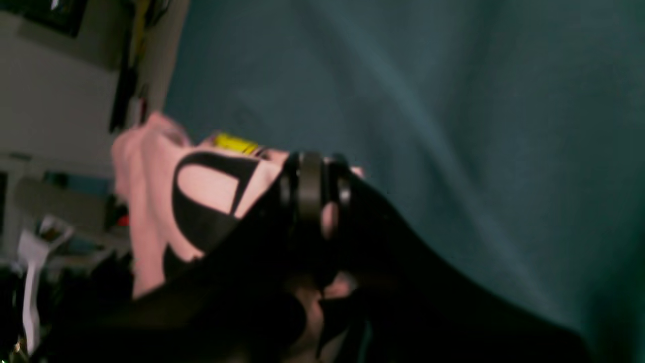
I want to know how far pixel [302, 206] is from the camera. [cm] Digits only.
8.8
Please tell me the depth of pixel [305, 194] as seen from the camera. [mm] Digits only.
88
